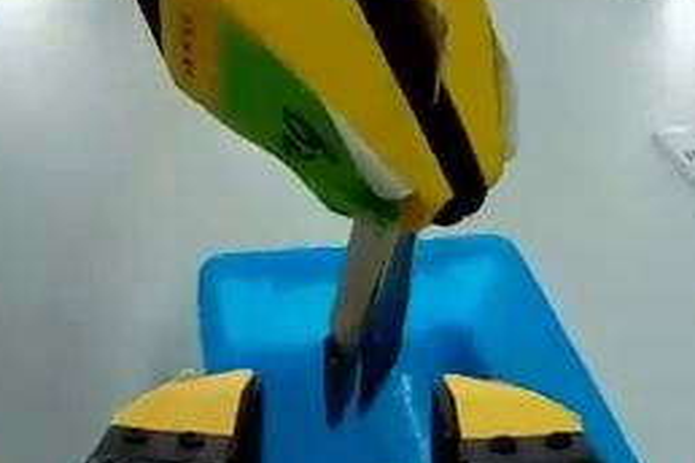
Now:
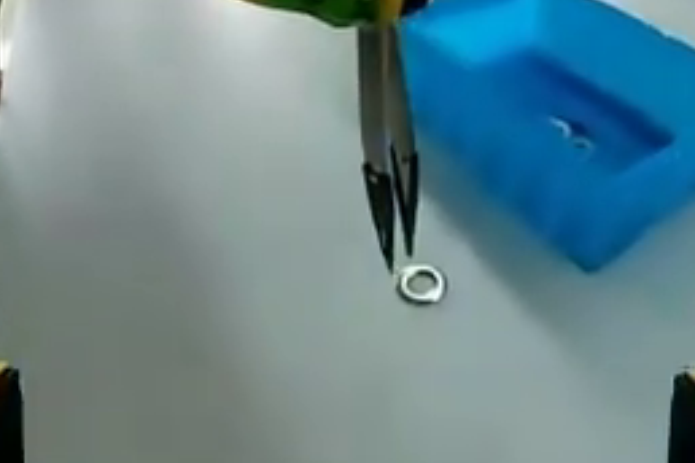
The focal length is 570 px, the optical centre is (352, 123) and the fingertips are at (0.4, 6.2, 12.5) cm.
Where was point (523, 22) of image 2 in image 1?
[458, 291]
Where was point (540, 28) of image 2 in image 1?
[479, 311]
